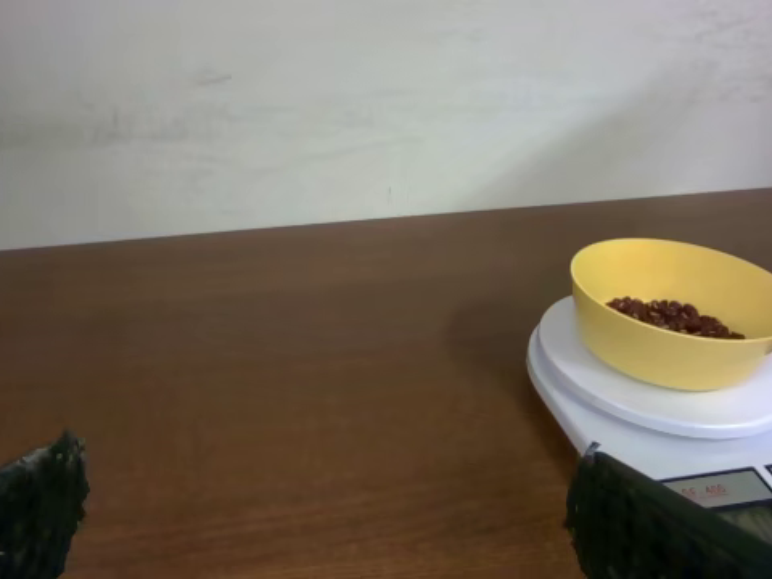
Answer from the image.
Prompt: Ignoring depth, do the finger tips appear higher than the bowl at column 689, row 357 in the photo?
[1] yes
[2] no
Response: 2

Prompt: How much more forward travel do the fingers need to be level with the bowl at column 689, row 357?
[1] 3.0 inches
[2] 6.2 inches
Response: 2

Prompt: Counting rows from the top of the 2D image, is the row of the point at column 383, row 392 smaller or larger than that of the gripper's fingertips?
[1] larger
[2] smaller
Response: 2

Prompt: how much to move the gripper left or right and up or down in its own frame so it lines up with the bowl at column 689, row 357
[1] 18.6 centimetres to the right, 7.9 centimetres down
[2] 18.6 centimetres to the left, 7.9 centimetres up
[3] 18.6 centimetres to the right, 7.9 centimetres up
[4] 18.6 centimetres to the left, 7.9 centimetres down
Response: 1

